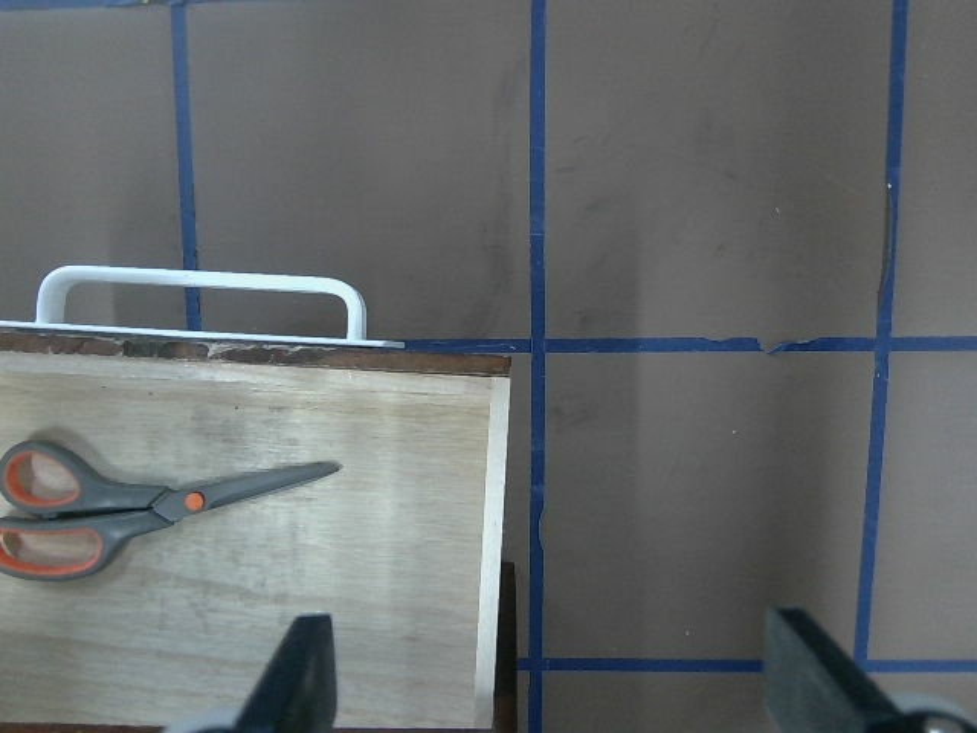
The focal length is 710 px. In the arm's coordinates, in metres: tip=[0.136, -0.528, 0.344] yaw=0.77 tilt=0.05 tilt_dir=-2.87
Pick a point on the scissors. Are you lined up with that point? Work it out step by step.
Scissors: at (86, 512)
Spot straight below the gripper: (531, 414)
Error right in the picture ≈ -0.248 m
Error up in the picture ≈ -0.034 m
Picture right, in the arm's axes = (cos(yaw), sin(yaw)) = (cos(0.77), sin(0.77)) = (0.718, 0.696)
Picture up, in the arm's axes = (-sin(yaw), cos(yaw)) = (-0.696, 0.718)
Move = error right * picture right + error up * picture up = -0.248 * (0.718, 0.696) + (-0.034) * (-0.696, 0.718) = (-0.154, -0.197) m
Target = tip + move = (0.136, -0.528) + (-0.154, -0.197) = (-0.018, -0.725) m
Length of the move = sqrt((-0.154)^2 + (-0.197)^2) = 0.250 m
Lined up (within 0.02 m)? 0.250 >= 0.02, so no
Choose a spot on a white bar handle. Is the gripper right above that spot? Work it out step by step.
White bar handle: at (52, 293)
Spot straight below the gripper: (531, 414)
Error right in the picture ≈ -0.250 m
Error up in the picture ≈ 0.087 m
Picture right, in the arm's axes = (cos(yaw), sin(yaw)) = (cos(0.77), sin(0.77)) = (0.718, 0.696)
Picture up, in the arm's axes = (-sin(yaw), cos(yaw)) = (-0.696, 0.718)
Move = error right * picture right + error up * picture up = -0.250 * (0.718, 0.696) + 0.087 * (-0.696, 0.718) = (-0.240, -0.112) m
Target = tip + move = (0.136, -0.528) + (-0.240, -0.112) = (-0.104, -0.640) m
Length of the move = sqrt((-0.240)^2 + (-0.112)^2) = 0.265 m
Lined up (within 0.02 m)? 0.265 >= 0.02, so no
